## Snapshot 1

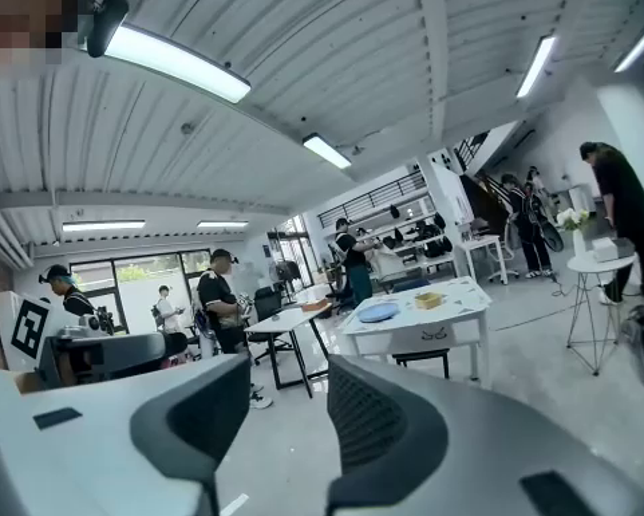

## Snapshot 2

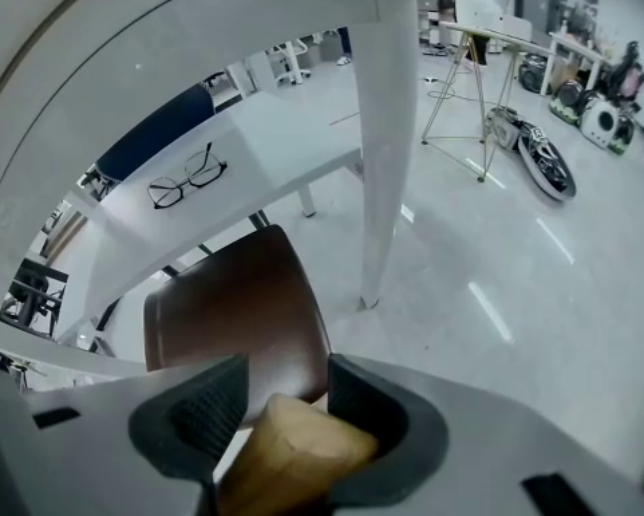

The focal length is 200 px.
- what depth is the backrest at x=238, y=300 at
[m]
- 0.33 meters
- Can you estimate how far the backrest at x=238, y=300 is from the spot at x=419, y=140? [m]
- 1.33 meters
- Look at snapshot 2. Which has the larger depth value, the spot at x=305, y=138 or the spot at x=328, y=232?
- the spot at x=328, y=232
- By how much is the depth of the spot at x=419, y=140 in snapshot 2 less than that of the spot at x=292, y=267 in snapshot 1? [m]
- 3.91 meters
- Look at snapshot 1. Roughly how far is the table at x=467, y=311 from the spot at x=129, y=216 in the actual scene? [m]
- 4.14 meters
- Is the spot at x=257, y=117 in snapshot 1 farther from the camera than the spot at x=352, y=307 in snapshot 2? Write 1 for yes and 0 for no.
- 1
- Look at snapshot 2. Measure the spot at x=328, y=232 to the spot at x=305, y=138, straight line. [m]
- 0.63 meters
